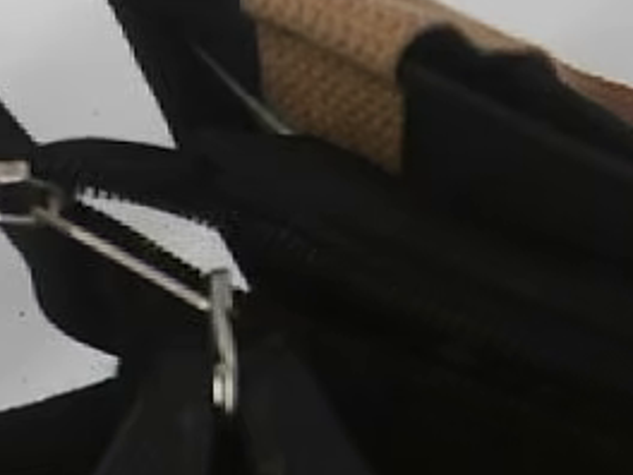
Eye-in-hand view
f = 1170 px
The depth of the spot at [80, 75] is 15.1 in.
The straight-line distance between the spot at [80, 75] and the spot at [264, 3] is 9.1 in.
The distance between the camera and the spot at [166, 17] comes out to 6.9 in.
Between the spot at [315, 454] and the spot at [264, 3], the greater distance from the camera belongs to the spot at [264, 3].
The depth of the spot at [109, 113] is 14.7 in.
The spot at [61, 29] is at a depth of 15.5 in.
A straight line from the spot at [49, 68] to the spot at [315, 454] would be 12.4 in long.
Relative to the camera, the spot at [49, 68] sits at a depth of 15.3 in.
